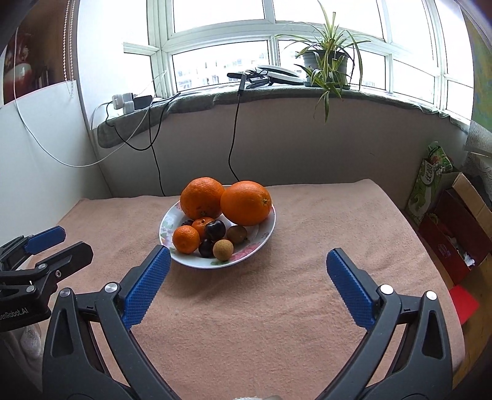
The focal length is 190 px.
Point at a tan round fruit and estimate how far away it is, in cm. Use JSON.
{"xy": [223, 250], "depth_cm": 21.2}
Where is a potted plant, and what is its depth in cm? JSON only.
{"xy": [323, 75], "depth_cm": 30.4}
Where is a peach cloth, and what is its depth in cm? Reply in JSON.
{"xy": [265, 325], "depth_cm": 16.5}
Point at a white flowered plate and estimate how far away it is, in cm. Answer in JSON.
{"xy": [258, 234], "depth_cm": 26.0}
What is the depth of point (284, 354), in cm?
13.4
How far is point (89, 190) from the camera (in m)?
0.48
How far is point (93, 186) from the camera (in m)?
0.50
